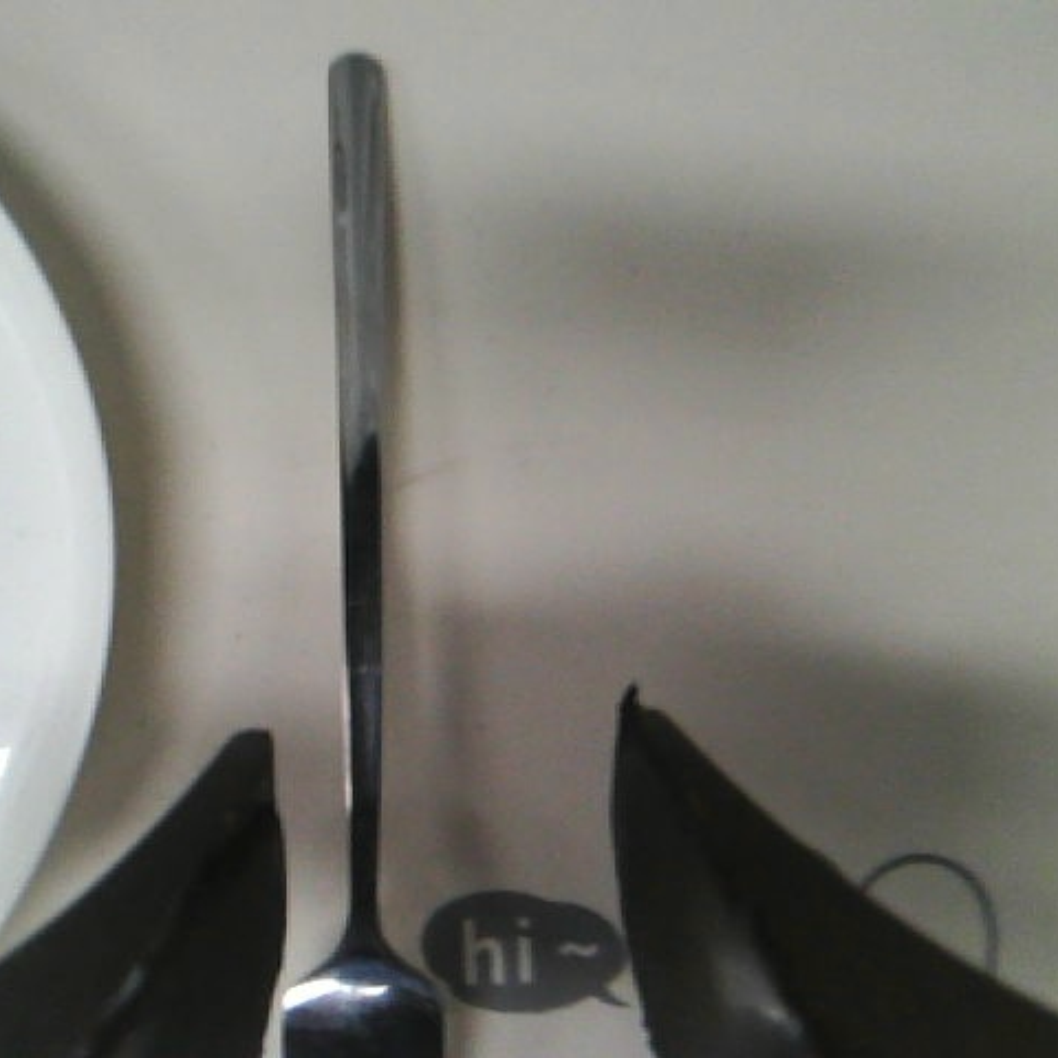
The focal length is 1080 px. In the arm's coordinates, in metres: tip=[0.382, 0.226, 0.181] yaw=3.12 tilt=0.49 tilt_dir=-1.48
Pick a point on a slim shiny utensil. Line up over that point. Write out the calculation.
Slim shiny utensil: pixel (364, 1003)
Spot straight below the gripper: (476, 750)
Offset right in the picture ≈ -0.017 m
Offset up in the picture ≈ -0.034 m
Picture right, in the arm's axes = (cos(yaw), sin(yaw)) = (cos(3.12), sin(3.12)) = (-1.000, 0.022)
Picture up, in the arm's axes = (-sin(yaw), cos(yaw)) = (-0.022, -1.000)
Move = offset right * picture right + offset up * picture up = -0.017 * (-1.000, 0.022) + (-0.034) * (-0.022, -1.000) = (0.018, 0.034) m
Goal = tip + move = (0.382, 0.226) + (0.018, 0.034) = (0.400, 0.260) m
Length of the move = sqrt(0.018^2 + 0.034^2) = 0.038 m
Lined up already (within 0.02 m)? 0.038 >= 0.02, so no
